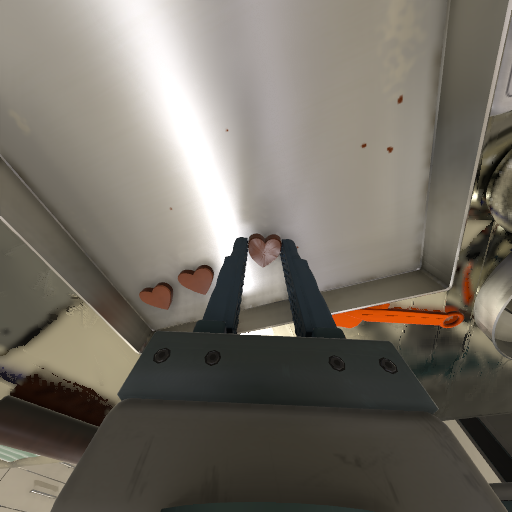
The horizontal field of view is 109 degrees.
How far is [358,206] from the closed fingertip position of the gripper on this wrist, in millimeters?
96

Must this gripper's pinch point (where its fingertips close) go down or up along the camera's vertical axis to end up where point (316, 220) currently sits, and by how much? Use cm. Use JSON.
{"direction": "up", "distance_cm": 2.6}

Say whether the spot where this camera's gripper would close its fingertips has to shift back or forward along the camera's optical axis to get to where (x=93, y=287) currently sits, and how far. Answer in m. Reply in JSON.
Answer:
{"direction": "forward", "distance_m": 0.031}

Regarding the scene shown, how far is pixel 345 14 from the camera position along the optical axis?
4.45 inches

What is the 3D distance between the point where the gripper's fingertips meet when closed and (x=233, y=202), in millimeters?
51

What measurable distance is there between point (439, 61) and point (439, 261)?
0.507 feet

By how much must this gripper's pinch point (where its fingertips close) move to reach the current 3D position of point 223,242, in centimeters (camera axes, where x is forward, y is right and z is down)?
(2.2, -4.2, -0.5)

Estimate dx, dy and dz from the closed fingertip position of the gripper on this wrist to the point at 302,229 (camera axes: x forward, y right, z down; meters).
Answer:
(0.013, 0.039, -0.018)

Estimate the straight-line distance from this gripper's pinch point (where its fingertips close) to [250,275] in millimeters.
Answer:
53

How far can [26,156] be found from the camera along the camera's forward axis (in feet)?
0.509

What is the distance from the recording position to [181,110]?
138mm

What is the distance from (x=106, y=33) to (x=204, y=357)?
0.679 feet

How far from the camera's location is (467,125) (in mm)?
119

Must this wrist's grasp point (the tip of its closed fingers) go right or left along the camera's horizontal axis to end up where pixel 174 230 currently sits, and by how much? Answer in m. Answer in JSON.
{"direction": "left", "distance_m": 0.091}

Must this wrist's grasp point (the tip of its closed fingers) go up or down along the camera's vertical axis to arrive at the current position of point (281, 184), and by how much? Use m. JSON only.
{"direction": "up", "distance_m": 0.055}

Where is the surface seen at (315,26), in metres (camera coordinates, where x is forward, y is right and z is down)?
(0.116, 0.038, -0.147)

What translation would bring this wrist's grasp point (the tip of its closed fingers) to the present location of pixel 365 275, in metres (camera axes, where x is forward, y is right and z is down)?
(0.037, 0.117, 0.031)

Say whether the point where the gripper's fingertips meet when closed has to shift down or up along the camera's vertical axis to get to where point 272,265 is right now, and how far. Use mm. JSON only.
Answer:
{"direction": "down", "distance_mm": 20}

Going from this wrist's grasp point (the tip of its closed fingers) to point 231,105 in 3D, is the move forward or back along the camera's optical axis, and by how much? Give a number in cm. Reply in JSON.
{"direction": "back", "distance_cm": 3.2}

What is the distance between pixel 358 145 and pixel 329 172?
2.8 centimetres
